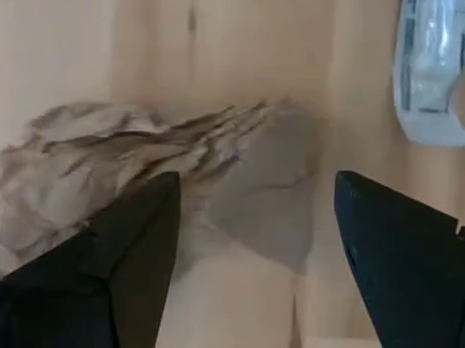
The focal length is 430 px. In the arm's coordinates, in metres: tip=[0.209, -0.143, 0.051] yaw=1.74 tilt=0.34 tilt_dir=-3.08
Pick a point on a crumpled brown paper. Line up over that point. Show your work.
Crumpled brown paper: at (98, 170)
Going straight down, the gripper lands at: (238, 163)
Offset right in the image: about -0.051 m
Offset up in the image: about -0.001 m
Image right, in the arm's axes = (cos(yaw), sin(yaw)) = (cos(1.74), sin(1.74)) = (-0.168, 0.986)
Image up, in the arm's axes = (-sin(yaw), cos(yaw)) = (-0.986, -0.168)
Move = offset right * image right + offset up * image up = -0.051 * (-0.168, 0.986) + (-0.001) * (-0.986, -0.168) = (0.010, -0.050) m
New position = tip + move = (0.209, -0.143) + (0.010, -0.050) = (0.219, -0.193) m
Distance to move = sqrt(0.010^2 + (-0.050)^2) = 0.051 m
Lined up already (within 0.02 m)? 0.051 >= 0.02, so no
